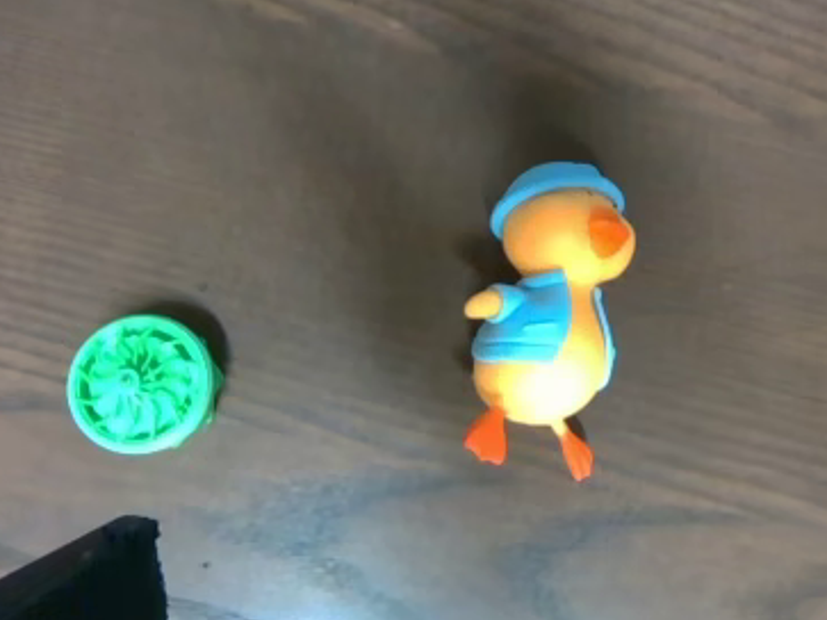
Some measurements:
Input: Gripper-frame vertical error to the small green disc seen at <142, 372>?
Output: down 2.9 in
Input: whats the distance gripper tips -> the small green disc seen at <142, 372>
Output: 8.9 in
